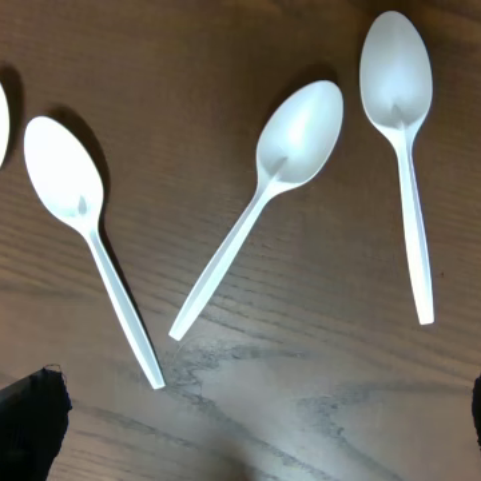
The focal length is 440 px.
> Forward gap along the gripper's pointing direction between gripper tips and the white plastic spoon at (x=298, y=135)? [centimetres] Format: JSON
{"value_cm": 16.1}
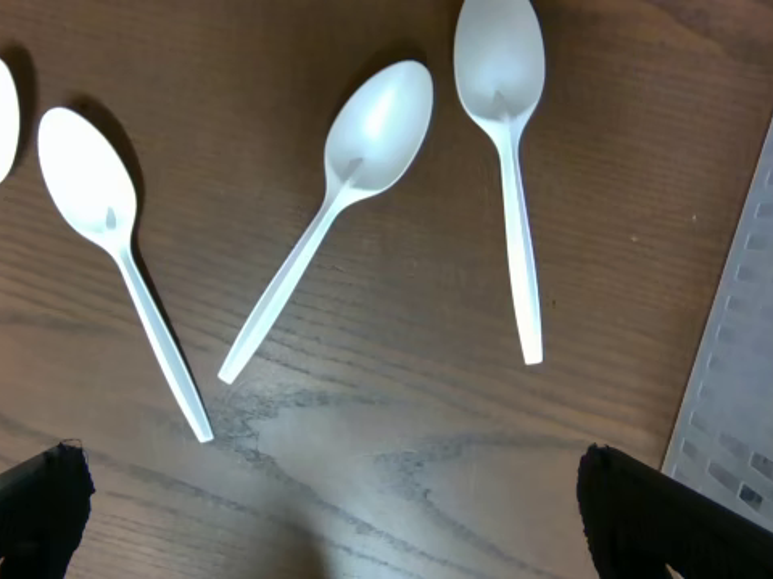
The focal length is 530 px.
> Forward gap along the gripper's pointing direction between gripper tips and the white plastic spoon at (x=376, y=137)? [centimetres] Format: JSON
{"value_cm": 16.0}
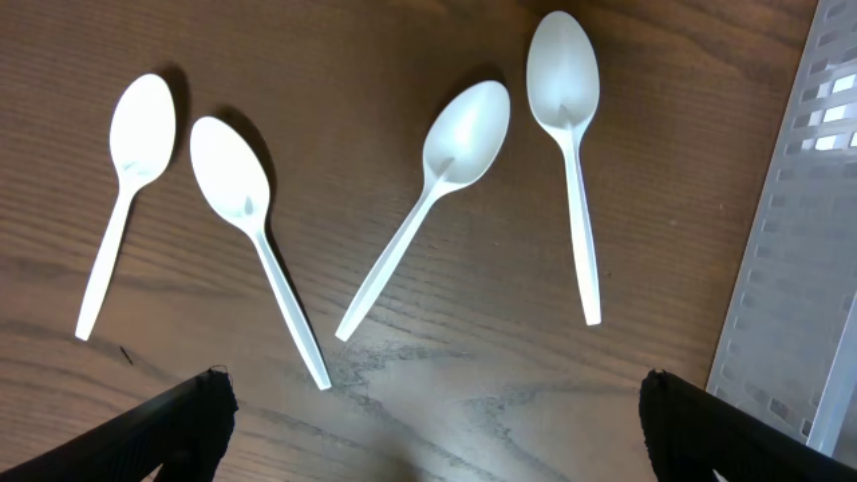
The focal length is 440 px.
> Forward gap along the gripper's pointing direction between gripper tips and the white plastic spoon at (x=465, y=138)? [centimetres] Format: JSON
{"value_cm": 16.1}
